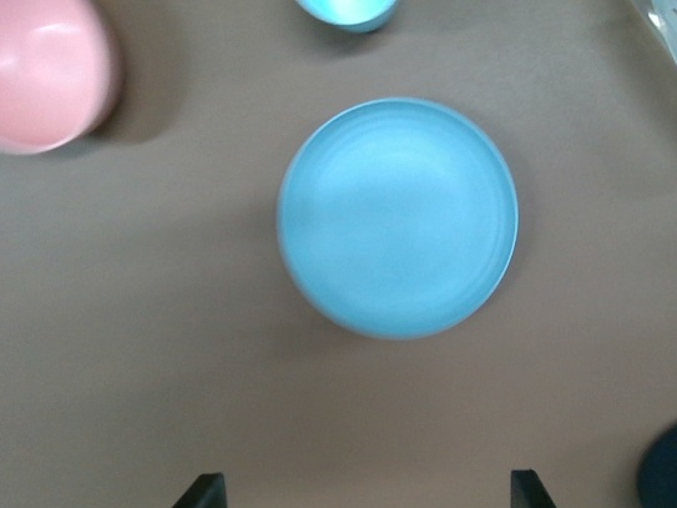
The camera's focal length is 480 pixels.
What's the gripper-frame vertical offset between the gripper's line and the pink bowl at <59, 56>?
=> up by 9.0 inches
How does the arm need to move the fingertips, in the gripper frame, to reach the blue plate at <397, 217>?
=> right by 0.4 inches, up by 4.0 inches, forward by 10.6 inches
For the pink bowl at <59, 56>, what's the left/right correction for the gripper?
=> left by 10.2 inches
Please estimate how far the pink bowl at <59, 56> lies ahead of the gripper tips along its pointing axis.
=> 9.7 inches
